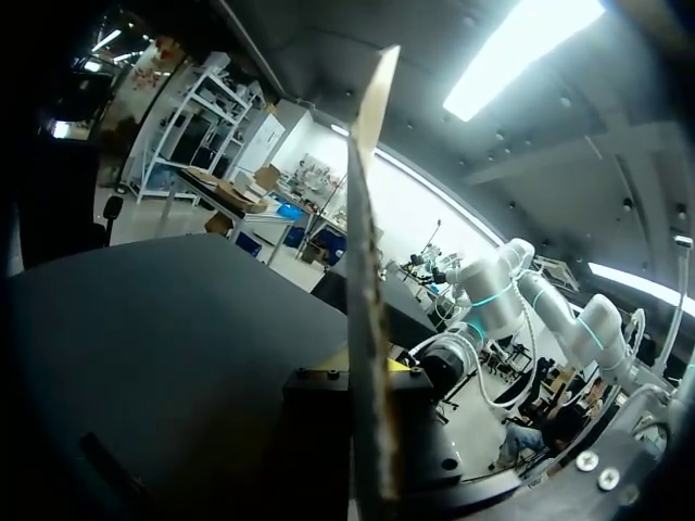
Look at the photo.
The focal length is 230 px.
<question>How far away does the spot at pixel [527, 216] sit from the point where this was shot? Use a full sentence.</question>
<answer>Relative to the camera, the spot at pixel [527, 216] sits at a depth of 3.85 m.</answer>
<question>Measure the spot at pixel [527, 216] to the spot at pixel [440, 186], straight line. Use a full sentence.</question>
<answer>The spot at pixel [440, 186] lies at a distance from the spot at pixel [527, 216] of about 2.09 m.</answer>
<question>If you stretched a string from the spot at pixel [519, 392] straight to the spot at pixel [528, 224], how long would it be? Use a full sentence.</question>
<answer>The segment joining the spot at pixel [519, 392] and the spot at pixel [528, 224] has a length of 3.77 m.</answer>
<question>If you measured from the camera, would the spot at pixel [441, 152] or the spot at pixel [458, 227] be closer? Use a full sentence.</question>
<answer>Checking the spot at pixel [441, 152] against the spot at pixel [458, 227], the one with less depth is the spot at pixel [441, 152].</answer>
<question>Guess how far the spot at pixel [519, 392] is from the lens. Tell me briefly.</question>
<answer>The spot at pixel [519, 392] sits 2.04 m from the camera.</answer>
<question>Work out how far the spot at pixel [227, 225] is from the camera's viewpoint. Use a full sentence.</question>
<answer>From the lens, the spot at pixel [227, 225] is about 1.74 m away.</answer>
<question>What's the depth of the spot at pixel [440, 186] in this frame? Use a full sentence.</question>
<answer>The distance between the lens and the spot at pixel [440, 186] is 4.14 m.</answer>
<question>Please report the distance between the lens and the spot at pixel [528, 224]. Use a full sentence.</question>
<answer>The distance from the camera to the spot at pixel [528, 224] is 4.08 m.</answer>
